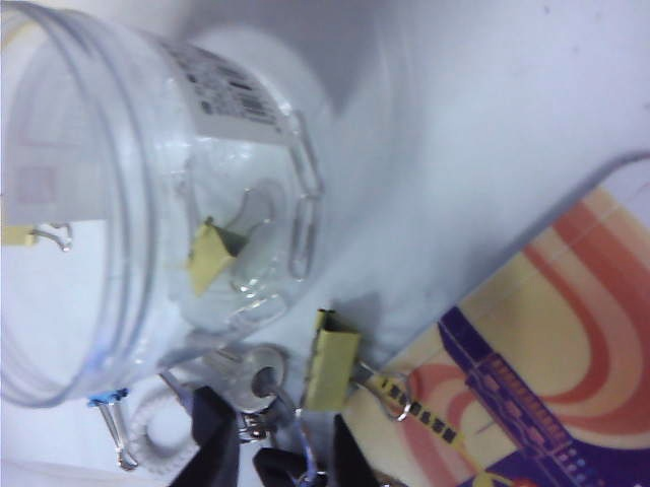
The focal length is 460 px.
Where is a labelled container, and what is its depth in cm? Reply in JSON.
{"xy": [145, 142], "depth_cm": 9.4}
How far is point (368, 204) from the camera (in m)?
0.13
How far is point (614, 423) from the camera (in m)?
0.10
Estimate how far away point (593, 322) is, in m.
0.10
